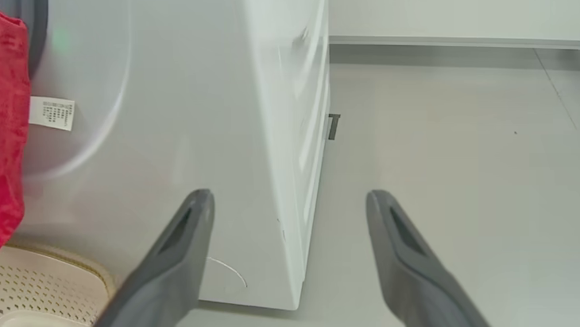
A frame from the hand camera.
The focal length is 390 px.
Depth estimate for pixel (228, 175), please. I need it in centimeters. It's roughly 31.1 cm from the lens.
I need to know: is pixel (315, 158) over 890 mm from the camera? No
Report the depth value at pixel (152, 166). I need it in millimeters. Looks like 315 mm.
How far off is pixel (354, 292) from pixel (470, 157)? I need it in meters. The distance is about 0.334 m.
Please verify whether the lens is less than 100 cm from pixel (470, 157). Yes
